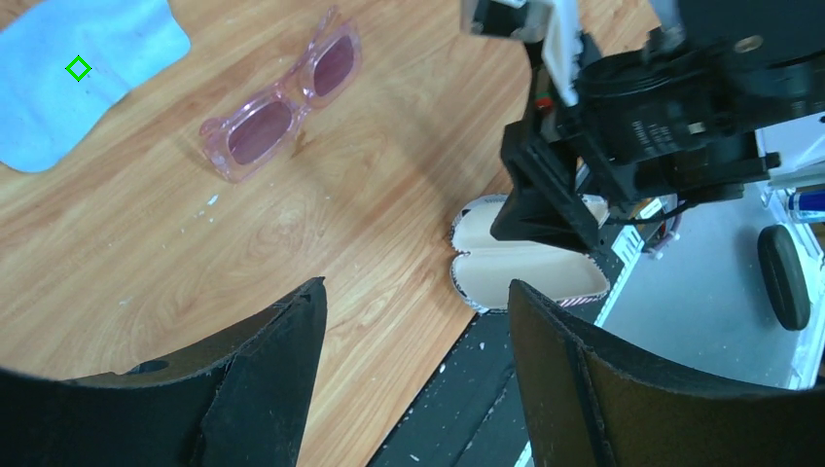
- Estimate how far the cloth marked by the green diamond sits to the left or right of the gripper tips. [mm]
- left 195 mm
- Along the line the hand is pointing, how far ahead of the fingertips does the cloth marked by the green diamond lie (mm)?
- about 144 mm
